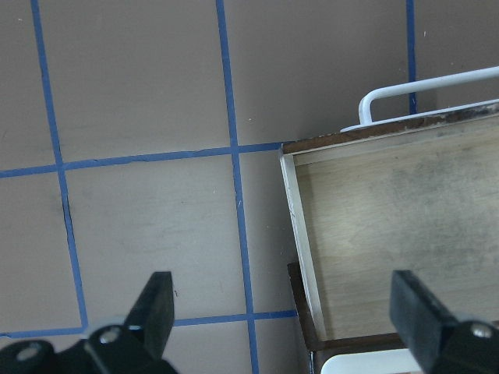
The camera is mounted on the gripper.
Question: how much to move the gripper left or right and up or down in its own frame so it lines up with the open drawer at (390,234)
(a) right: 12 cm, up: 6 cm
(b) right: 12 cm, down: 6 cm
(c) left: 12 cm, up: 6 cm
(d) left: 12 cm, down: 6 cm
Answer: b

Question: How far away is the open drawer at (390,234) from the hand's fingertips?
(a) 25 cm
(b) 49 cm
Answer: a

